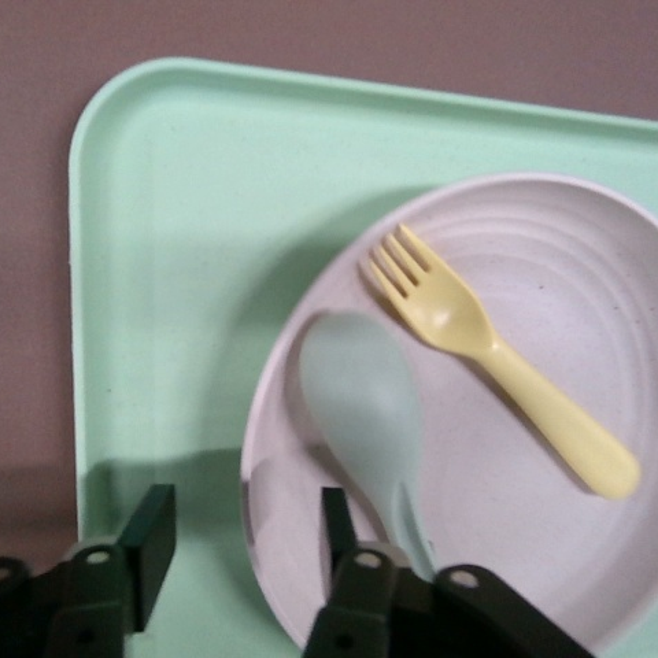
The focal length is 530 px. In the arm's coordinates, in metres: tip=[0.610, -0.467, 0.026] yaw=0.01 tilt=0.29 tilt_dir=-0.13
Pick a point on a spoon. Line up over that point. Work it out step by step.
Spoon: at (355, 377)
Where the gripper would land: (244, 532)
Gap right in the image ≈ 0.040 m
Gap up in the image ≈ 0.046 m
Image right, in the arm's axes = (cos(yaw), sin(yaw)) = (cos(0.01), sin(0.01)) = (1.000, 0.010)
Image up, in the arm's axes = (-sin(yaw), cos(yaw)) = (-0.010, 1.000)
Move = gap right · image right + gap up · image up = 0.040 · (1.000, 0.010) + 0.046 · (-0.010, 1.000) = (0.040, 0.046) m
New position = tip + move = (0.610, -0.467) + (0.040, 0.046) = (0.650, -0.421) m
Distance to move = √(0.040² + 0.046²) = 0.061 m
Lined up before the move (within 0.02 m)? 0.061 ≥ 0.02, so no
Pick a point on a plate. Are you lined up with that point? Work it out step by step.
Plate: at (581, 277)
Where the gripper would land: (244, 532)
Gap right in the image ≈ 0.136 m
Gap up in the image ≈ 0.076 m
Image right, in the arm's axes = (cos(yaw), sin(yaw)) = (cos(0.01), sin(0.01)) = (1.000, 0.010)
Image up, in the arm's axes = (-sin(yaw), cos(yaw)) = (-0.010, 1.000)
Move = gap right · image right + gap up · image up = 0.136 · (1.000, 0.010) + 0.076 · (-0.010, 1.000) = (0.135, 0.077) m
New position = tip + move = (0.610, -0.467) + (0.135, 0.077) = (0.745, -0.390) m
Distance to move = √(0.135² + 0.077²) = 0.155 m
Lined up (within 0.02 m)? 0.155 ≥ 0.02, so no
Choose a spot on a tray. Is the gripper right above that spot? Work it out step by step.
Tray: at (222, 178)
Where the gripper would land: (244, 532)
Gap right in the image ≈ 0.001 m
Gap up in the image ≈ 0.111 m
Image right, in the arm's axes = (cos(yaw), sin(yaw)) = (cos(0.01), sin(0.01)) = (1.000, 0.010)
Image up, in the arm's axes = (-sin(yaw), cos(yaw)) = (-0.010, 1.000)
Move = gap right · image right + gap up · image up = 0.001 · (1.000, 0.010) + 0.111 · (-0.010, 1.000) = (0.000, 0.111) m
New position = tip + move = (0.610, -0.467) + (0.000, 0.111) = (0.610, -0.356) m
Distance to move = √(0.000² + 0.111²) = 0.111 m
Lined up (within 0.02 m)? 0.111 ≥ 0.02, so no
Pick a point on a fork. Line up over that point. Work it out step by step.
Fork: at (429, 295)
Where the gripper would land: (244, 532)
Gap right in the image ≈ 0.071 m
Gap up in the image ≈ 0.071 m
Image right, in the arm's axes = (cos(yaw), sin(yaw)) = (cos(0.01), sin(0.01)) = (1.000, 0.010)
Image up, in the arm's axes = (-sin(yaw), cos(yaw)) = (-0.010, 1.000)
Move = gap right · image right + gap up · image up = 0.071 · (1.000, 0.010) + 0.071 · (-0.010, 1.000) = (0.070, 0.072) m
New position = tip + move = (0.610, -0.467) + (0.070, 0.072) = (0.680, -0.395) m
Distance to move = √(0.070² + 0.072²) = 0.100 m
Lined up before the move (within 0.02 m)? 0.100 ≥ 0.02, so no
